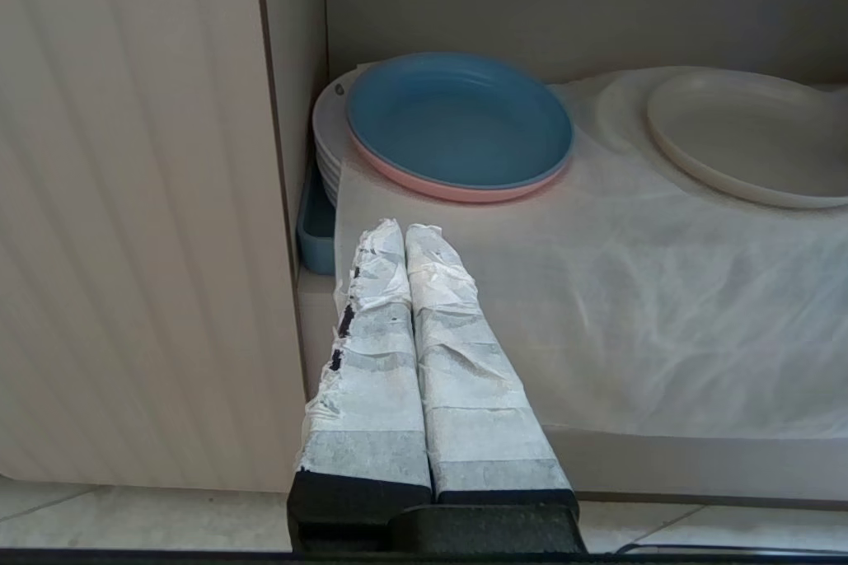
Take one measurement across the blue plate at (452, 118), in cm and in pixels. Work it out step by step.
Actual size ≈ 18.9 cm
Endpoints: (347, 101), (573, 139)
Size in the image = sqrt((573 - 347)^2 + (139 - 101)^2) = 229 px
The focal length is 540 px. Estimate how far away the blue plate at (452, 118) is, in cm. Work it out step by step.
Distance = focal length * actual size / size in the image = 540 * 18.9 / 229 = 44.6 cm
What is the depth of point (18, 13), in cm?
25.7
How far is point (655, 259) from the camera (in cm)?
40.1
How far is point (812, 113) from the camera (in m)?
0.501
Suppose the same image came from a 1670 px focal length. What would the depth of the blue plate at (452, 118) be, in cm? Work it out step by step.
Distance = focal length * actual size / size in the image = 1670 * 18.9 / 229 = 137.8 cm
